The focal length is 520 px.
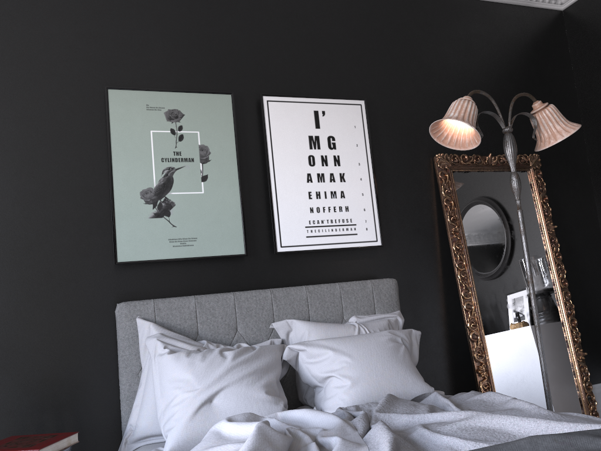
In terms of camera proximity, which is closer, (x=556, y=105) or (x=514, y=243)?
(x=514, y=243)

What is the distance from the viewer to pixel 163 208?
3143 mm

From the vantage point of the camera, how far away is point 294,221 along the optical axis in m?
3.41

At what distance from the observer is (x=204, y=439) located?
1881 millimetres

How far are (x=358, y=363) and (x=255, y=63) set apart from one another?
2.12 m

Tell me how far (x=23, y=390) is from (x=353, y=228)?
2180 mm

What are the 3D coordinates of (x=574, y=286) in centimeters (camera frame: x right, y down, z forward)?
(221, 41, 420)

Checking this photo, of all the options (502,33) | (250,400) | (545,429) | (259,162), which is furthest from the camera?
(502,33)

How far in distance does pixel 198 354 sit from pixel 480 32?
11.3 feet

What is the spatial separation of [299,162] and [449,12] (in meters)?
1.92

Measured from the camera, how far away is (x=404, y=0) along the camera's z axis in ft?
13.3

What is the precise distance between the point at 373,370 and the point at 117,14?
8.69ft

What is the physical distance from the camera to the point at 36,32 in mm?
3096

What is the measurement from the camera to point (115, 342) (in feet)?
9.80

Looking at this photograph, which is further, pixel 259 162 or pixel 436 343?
pixel 436 343

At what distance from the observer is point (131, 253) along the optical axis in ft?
9.97

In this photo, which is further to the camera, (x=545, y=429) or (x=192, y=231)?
(x=192, y=231)

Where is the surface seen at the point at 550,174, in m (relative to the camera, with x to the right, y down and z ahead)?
(2.06, -0.50, 4.29)

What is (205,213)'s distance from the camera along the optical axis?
10.6ft

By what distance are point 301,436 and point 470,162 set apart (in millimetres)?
2800

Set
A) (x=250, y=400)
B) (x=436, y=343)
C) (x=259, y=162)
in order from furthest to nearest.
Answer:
1. (x=436, y=343)
2. (x=259, y=162)
3. (x=250, y=400)

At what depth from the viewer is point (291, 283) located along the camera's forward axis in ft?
11.1

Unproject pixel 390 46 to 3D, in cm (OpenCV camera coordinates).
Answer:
(68, -143, 394)
